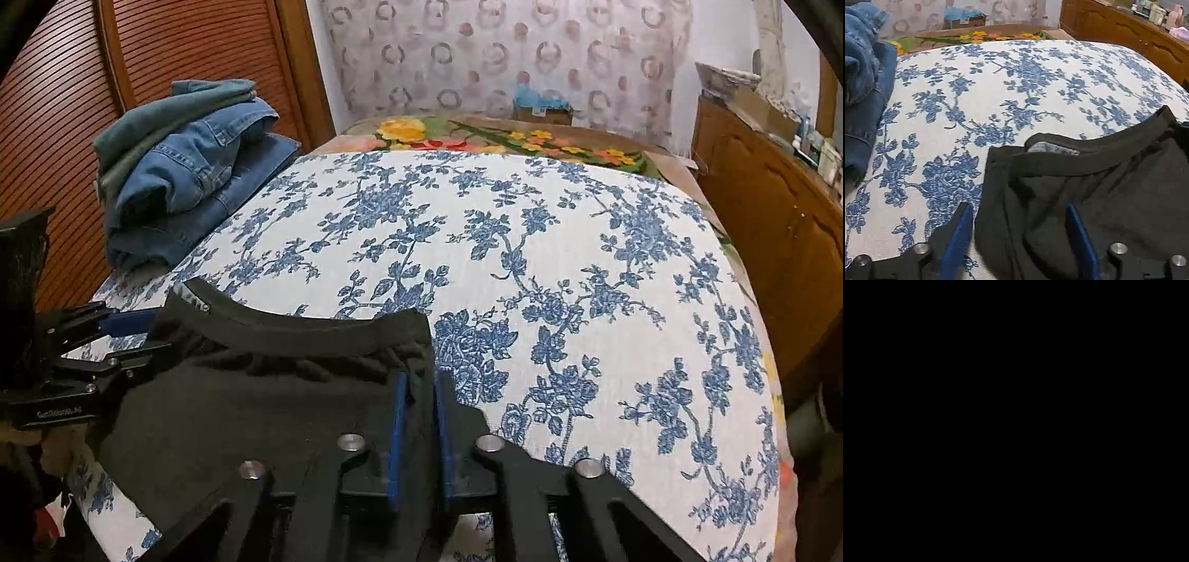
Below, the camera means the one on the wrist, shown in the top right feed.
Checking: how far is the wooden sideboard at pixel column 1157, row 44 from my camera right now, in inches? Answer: I'd estimate 42.6 inches.
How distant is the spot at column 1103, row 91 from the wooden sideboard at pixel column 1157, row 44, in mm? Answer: About 1280 millimeters, straight-line.
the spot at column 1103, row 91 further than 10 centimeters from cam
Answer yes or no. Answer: Yes.
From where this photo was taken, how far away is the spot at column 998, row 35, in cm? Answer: 115.4 centimeters, roughly.
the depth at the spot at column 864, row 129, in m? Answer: Around 0.145 meters.
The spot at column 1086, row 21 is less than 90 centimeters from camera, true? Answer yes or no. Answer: No.
